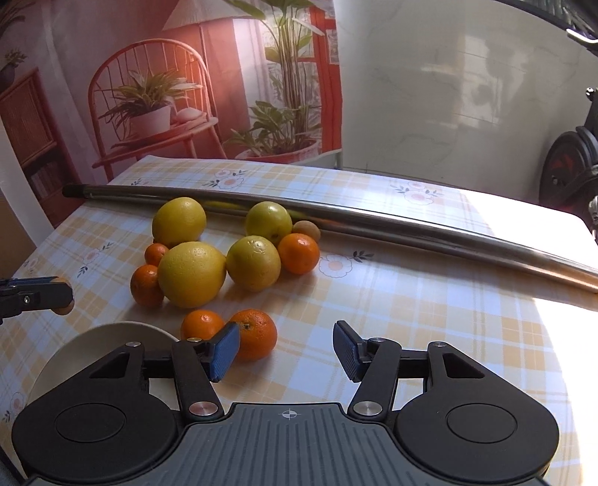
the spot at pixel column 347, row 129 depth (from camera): 1.20 meters
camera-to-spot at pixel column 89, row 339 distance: 0.20 meters
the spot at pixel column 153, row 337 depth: 0.20 meters
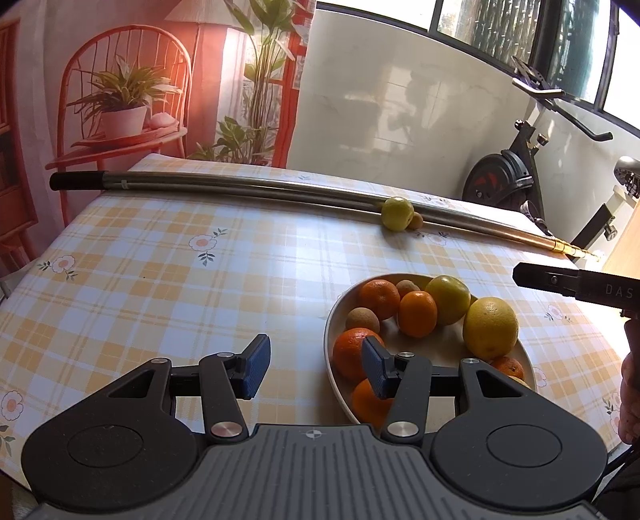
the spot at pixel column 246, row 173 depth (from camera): 0.48 meters
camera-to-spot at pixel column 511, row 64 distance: 1.21 meters
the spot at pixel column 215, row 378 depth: 0.09 meters
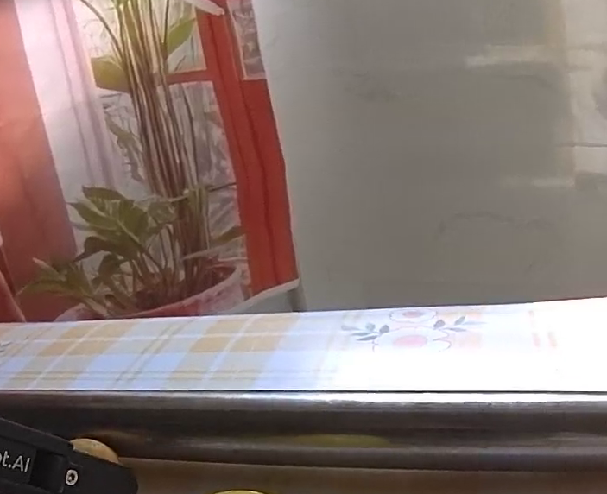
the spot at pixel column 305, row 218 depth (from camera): 1.34 meters
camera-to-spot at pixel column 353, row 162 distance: 1.30 meters
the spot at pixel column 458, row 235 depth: 1.31 meters
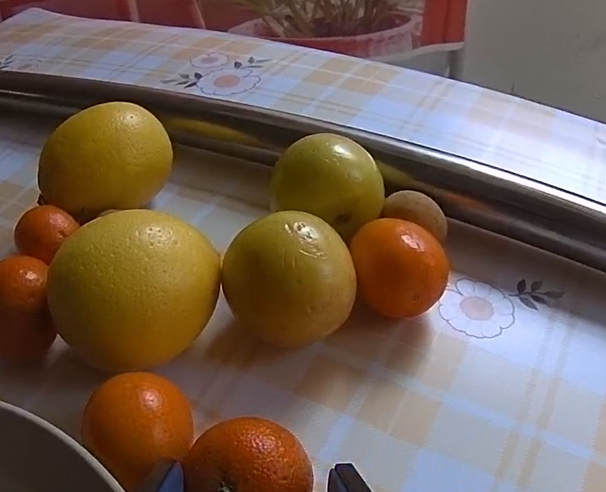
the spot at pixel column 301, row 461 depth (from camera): 0.15 meters
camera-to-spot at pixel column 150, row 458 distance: 0.16 meters
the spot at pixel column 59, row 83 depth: 0.34 meters
